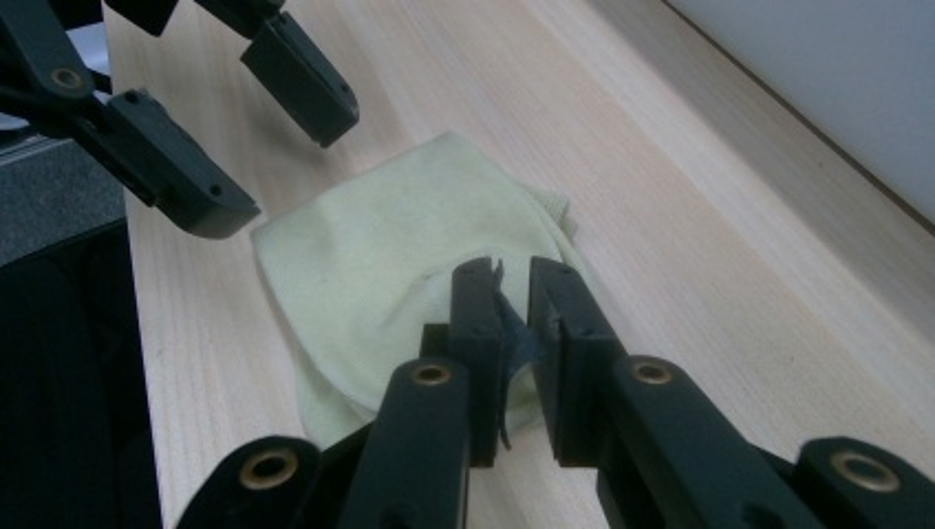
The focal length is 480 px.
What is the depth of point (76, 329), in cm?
25.1
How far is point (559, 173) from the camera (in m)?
0.177
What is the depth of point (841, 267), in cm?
15.2
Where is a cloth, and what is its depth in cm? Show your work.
Location: (362, 252)
Opposite edges: (296, 335), (559, 197)
Apparent size = √((559 - 296)² + (335 - 197)²) = 297 px
Physical size ≈ 9.7 cm
Distance = focal length × physical size / apparent size = 480 × 9.7 / 297 = 15.7 cm
